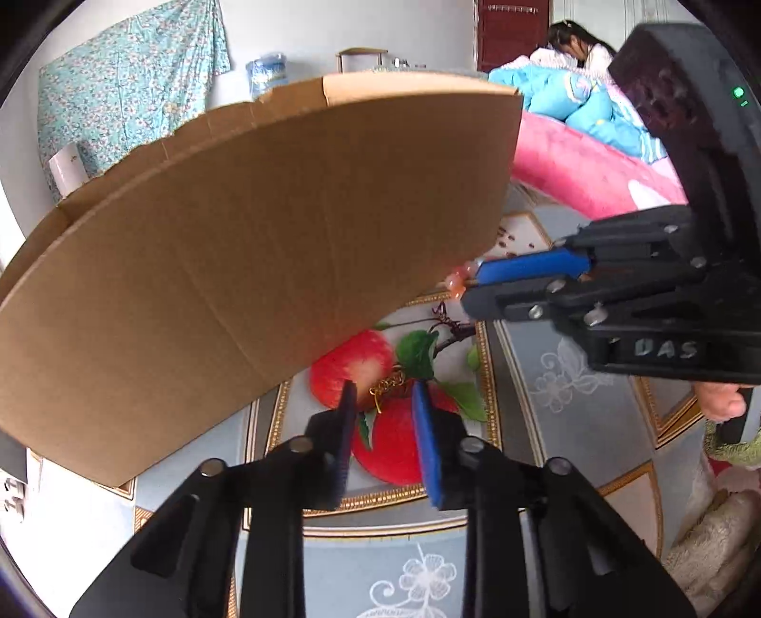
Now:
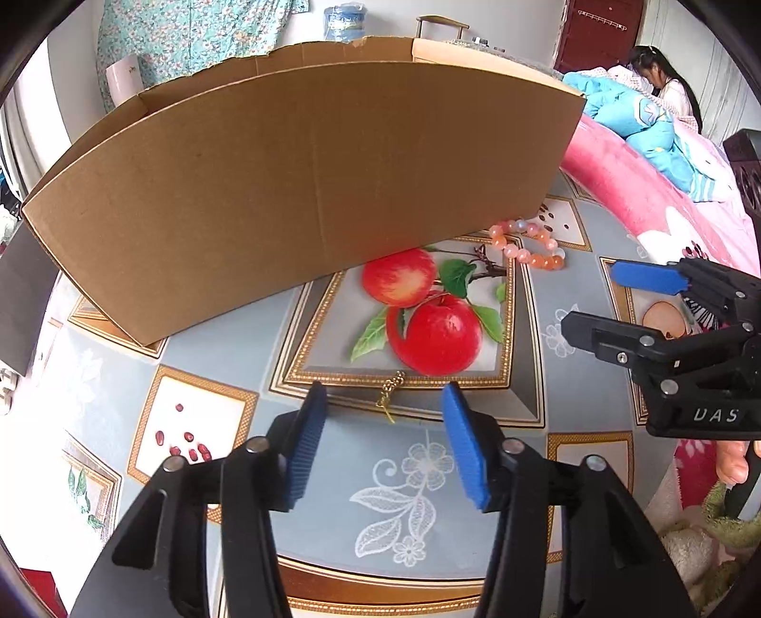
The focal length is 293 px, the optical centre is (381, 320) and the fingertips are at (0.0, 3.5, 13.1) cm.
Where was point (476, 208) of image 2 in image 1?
[428, 258]
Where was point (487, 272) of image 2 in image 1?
[453, 337]
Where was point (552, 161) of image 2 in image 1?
[501, 175]
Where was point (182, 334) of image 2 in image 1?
[147, 474]
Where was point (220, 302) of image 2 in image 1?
[176, 436]
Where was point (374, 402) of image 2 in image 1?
[354, 527]
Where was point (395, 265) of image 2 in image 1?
[344, 358]
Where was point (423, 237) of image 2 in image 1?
[372, 315]
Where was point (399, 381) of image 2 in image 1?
[376, 499]
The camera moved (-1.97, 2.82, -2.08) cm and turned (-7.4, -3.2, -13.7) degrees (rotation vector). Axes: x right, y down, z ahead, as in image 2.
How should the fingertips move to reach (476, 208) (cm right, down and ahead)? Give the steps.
Match in image 1: (428, 258)
Lens distortion: too large to triangulate
Depth by eye ≈ 16.1 cm
Right of the camera ≈ 5.8 cm
Down from the camera ≈ -6.8 cm
Offset = (right, down, depth) - fingertips = (5.8, -6.8, 16.1) - (0.0, 3.5, 13.1) = (5.8, -10.3, 3.0) cm
Is that point where the fingertips would close? no
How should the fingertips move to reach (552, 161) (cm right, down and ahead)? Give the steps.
Match in image 1: (501, 175)
Lens distortion: too large to triangulate
Depth by eye ≈ 14.8 cm
Right of the camera ≈ 11.3 cm
Down from the camera ≈ -10.5 cm
Offset = (right, down, depth) - fingertips = (11.3, -10.5, 14.8) - (0.0, 3.5, 13.1) = (11.3, -14.0, 1.7) cm
Is that point where the fingertips would close? no
